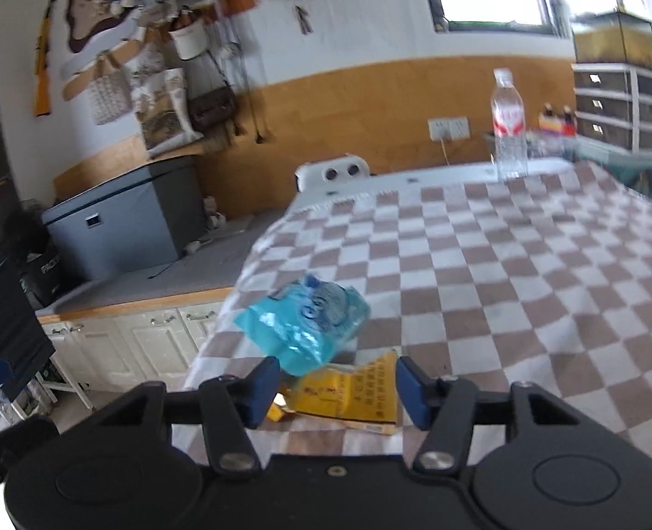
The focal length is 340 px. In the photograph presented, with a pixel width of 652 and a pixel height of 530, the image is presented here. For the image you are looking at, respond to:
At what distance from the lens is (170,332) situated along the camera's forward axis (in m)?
1.117

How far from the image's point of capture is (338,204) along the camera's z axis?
1.902ft

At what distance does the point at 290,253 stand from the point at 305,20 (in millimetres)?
1149

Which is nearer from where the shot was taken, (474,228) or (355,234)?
(474,228)

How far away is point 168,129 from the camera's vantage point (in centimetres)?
123.8

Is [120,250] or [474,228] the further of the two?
[120,250]

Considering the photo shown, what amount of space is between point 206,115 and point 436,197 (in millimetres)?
1082

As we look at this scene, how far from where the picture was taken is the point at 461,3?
3.451ft

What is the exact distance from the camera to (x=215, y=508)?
1.68 inches

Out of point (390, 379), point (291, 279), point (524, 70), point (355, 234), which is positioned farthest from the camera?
point (524, 70)

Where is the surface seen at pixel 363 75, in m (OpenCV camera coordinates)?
(0.139, -0.748, 1.196)

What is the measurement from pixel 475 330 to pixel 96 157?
1862mm

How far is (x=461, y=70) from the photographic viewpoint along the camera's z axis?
3.721ft

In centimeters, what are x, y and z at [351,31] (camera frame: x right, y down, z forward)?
(9.1, -92.0, 111.9)

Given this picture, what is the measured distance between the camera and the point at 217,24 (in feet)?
3.646

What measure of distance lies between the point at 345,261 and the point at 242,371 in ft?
0.643

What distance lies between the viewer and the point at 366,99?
48.67 inches
